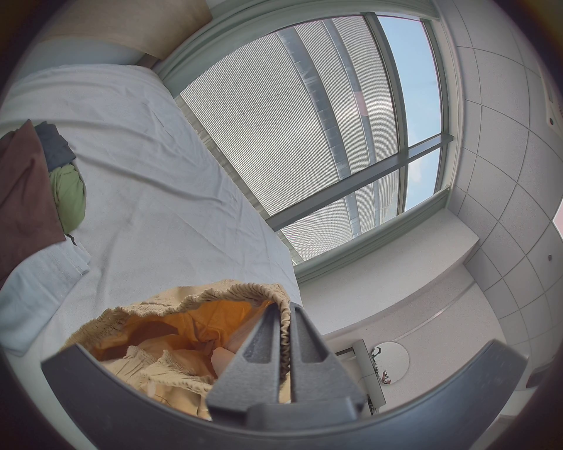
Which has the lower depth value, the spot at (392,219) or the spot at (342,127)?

spot at (342,127)

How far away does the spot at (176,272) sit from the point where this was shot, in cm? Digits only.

34.8

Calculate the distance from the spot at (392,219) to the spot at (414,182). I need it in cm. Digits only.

57.6

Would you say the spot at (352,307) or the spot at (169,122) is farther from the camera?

spot at (352,307)

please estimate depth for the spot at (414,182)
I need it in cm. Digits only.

154.3

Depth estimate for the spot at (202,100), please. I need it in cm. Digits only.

77.7

